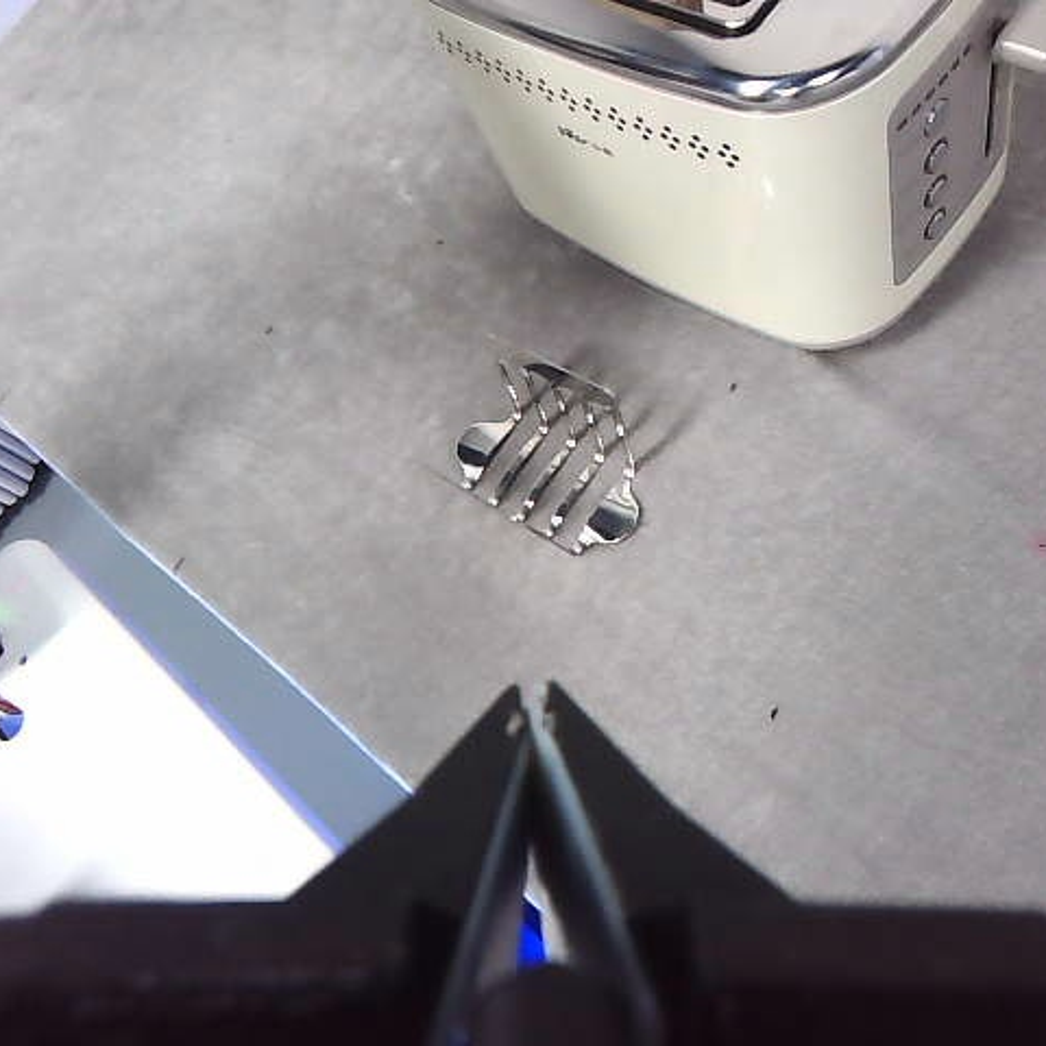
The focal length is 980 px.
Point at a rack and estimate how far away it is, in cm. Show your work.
Position in the image: (556, 456)
Edge pixels: (524, 526), (601, 384)
Apparent size = √((601 − 524)² + (526 − 384)²) = 162 px
True size ≈ 8.7 cm
Distance = focal length × true size ÷ apparent size = 980 × 8.7 ÷ 162 = 52.6 cm
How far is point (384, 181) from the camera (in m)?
0.632
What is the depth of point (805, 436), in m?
0.468
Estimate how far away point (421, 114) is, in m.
0.644
